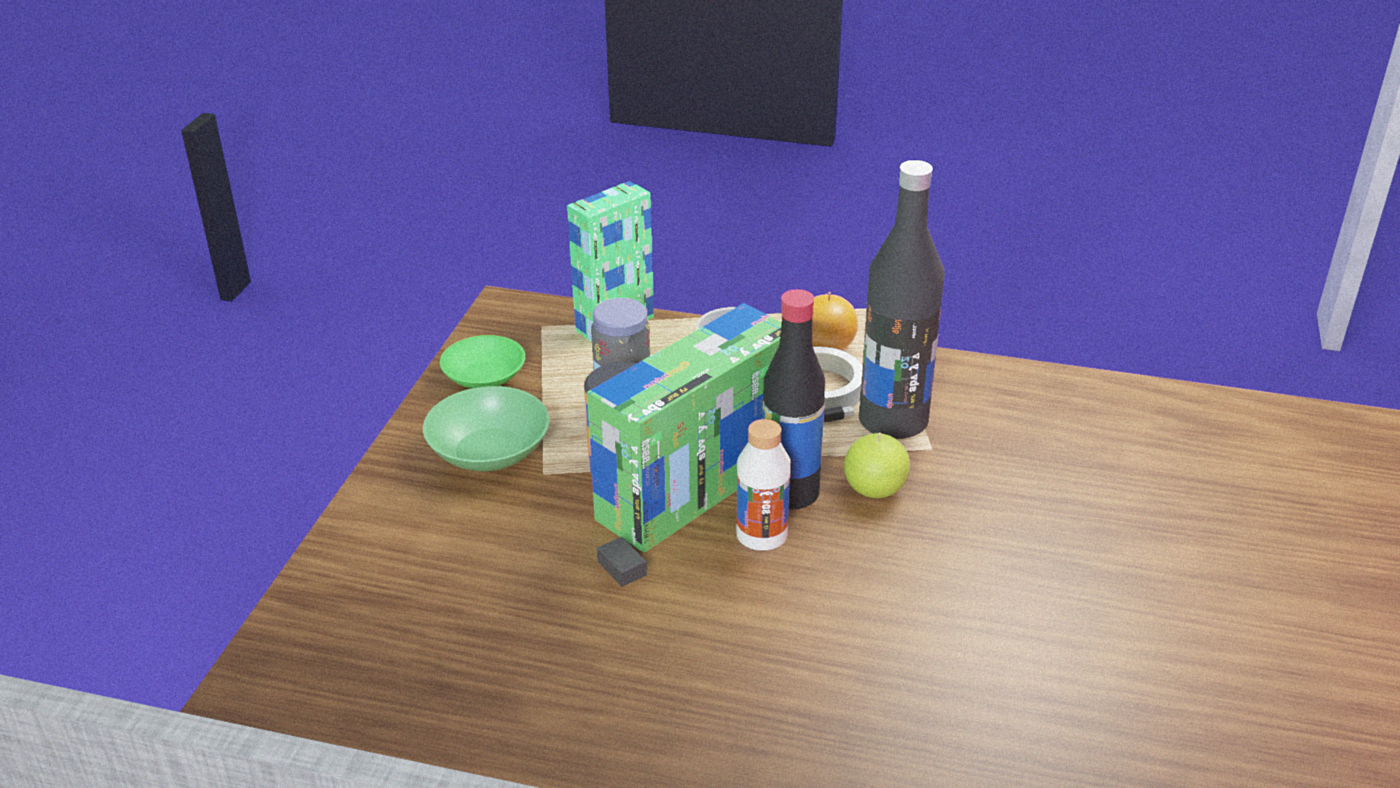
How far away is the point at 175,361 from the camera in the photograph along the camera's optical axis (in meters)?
3.342

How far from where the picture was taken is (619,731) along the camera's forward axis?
48.66 inches

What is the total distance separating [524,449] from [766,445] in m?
0.274

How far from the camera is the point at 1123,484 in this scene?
1.498 meters

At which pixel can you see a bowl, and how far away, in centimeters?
[486, 427], 157.3 centimeters

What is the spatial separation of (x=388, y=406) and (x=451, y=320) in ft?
1.167

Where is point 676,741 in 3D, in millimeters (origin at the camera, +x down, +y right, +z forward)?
(291, -20, 1227)

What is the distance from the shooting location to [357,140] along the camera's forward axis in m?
4.259

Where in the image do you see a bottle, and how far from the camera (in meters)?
(797, 397), 1.387 meters

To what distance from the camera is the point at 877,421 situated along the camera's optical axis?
1.554m

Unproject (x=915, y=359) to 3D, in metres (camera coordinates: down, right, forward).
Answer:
(-0.035, 0.221, 1.501)

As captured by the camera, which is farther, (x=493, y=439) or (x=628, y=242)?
(x=628, y=242)

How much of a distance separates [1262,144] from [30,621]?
3.422 metres

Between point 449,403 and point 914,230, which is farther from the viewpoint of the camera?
point 449,403

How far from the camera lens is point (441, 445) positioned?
153.1 centimetres

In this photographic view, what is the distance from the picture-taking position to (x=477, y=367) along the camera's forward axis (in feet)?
5.468

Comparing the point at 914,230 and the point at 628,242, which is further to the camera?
the point at 628,242

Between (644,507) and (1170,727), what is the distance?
0.504 m

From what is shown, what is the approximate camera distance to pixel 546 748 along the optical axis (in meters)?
1.221
